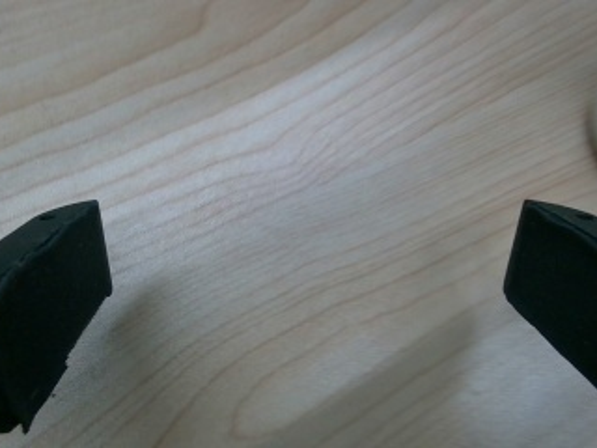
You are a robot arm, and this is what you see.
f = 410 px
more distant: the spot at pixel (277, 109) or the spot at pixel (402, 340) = The spot at pixel (277, 109)
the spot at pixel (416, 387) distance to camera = 4 inches
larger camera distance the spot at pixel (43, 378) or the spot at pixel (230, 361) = The spot at pixel (230, 361)
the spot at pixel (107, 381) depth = 4 inches
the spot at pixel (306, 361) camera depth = 4 inches
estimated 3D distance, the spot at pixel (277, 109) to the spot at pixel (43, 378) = 4 inches
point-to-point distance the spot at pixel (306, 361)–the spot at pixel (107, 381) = 2 inches
